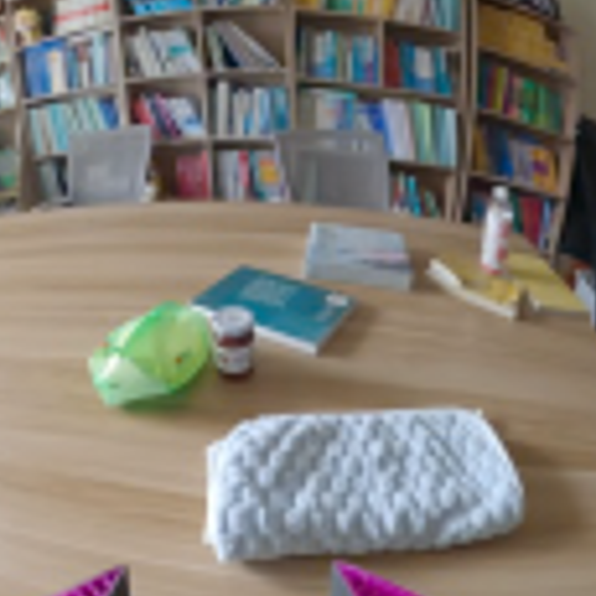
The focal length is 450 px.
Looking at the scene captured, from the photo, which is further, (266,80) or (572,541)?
(266,80)

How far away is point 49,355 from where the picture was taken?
664 mm

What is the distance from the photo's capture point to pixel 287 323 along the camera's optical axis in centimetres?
73.0

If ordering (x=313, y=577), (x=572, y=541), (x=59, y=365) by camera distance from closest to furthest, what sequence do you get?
(x=313, y=577) → (x=572, y=541) → (x=59, y=365)

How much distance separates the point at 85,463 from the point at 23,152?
227.0cm

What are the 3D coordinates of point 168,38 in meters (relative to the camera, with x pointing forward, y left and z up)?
(1.859, 0.536, 1.290)

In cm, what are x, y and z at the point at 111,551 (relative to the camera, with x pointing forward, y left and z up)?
(37.8, 18.5, -25.3)

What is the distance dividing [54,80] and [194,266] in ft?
5.959

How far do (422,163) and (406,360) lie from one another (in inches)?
65.25

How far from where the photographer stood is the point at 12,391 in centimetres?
58.1

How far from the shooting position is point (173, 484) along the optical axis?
46.4cm

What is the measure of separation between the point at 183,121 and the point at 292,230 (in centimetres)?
131.4

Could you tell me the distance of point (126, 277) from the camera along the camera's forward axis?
90.2cm

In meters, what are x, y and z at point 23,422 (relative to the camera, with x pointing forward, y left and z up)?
(0.527, 0.377, -0.159)

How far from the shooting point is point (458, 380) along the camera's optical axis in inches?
25.95

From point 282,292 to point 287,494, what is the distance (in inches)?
17.72

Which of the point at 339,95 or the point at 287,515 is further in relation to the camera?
the point at 339,95

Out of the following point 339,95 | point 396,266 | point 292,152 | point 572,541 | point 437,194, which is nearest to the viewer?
point 572,541

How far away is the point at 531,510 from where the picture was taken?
0.455 metres

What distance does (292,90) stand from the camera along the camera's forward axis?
1968 millimetres

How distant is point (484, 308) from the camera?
86.4cm

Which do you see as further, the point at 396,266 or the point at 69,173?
the point at 69,173

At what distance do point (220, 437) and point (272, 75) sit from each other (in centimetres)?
192.8
